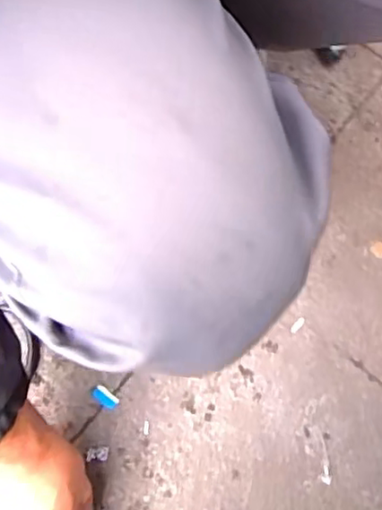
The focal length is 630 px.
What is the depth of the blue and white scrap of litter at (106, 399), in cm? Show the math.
Opposite edges: (93, 388), (115, 407)
Physical span ≈ 2.9 cm
Span in the image = √((115 - 93)² + (407 - 388)²) = 29 px
Distance from the camera = focal length · physical span / span in the image = 630 · 2.9 / 29 = 63.0 cm
